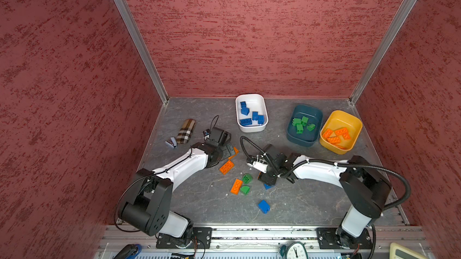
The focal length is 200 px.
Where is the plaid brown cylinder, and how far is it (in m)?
(190, 124), 1.068 m
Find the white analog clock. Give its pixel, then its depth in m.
(293, 256), 0.690 m
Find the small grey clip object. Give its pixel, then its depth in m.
(172, 143), 1.009 m
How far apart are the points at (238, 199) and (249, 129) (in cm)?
36.2
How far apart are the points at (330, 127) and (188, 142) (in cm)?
77.0
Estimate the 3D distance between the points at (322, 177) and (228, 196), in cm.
46.1
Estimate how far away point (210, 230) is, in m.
0.773
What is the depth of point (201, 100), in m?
1.233
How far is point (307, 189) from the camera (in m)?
0.887
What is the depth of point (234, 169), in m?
0.946
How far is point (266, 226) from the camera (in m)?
0.803
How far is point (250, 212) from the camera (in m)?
0.826
